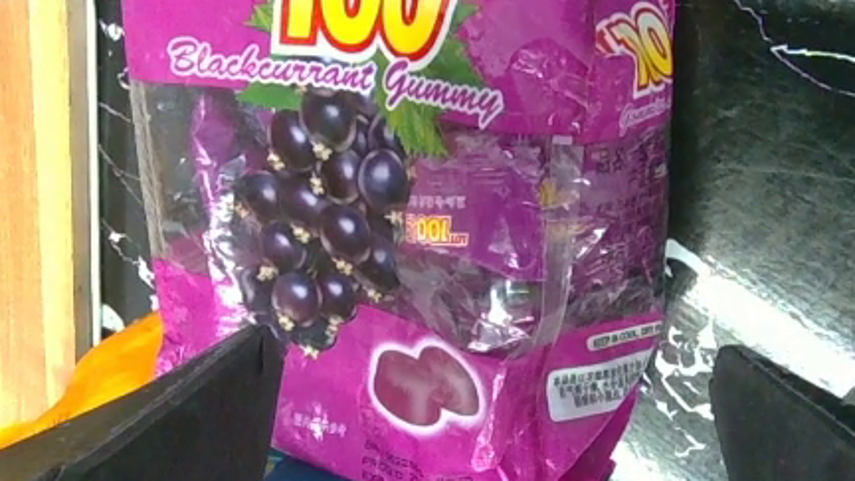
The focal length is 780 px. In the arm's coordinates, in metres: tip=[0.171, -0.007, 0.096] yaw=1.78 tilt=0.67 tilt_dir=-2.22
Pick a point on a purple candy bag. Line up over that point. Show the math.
Purple candy bag: at (398, 24)
Spot straight below the gripper: (533, 320)
Error right in the image ≈ -0.031 m
Error up in the image ≈ 0.059 m
Image right, in the arm's axes = (cos(yaw), sin(yaw)) = (cos(1.78), sin(1.78)) = (-0.208, 0.978)
Image up, in the arm's axes = (-sin(yaw), cos(yaw)) = (-0.978, -0.208)
Move = error right · image right + error up · image up = -0.031 · (-0.208, 0.978) + 0.059 · (-0.978, -0.208) = (-0.051, -0.043) m
Target = tip + move = (0.171, -0.007) + (-0.051, -0.043) = (0.120, -0.050) m
Length of the move = √((-0.051)² + (-0.043)²) = 0.067 m
Lined up before moving (within 0.02 m)? 0.067 ≥ 0.02, so no
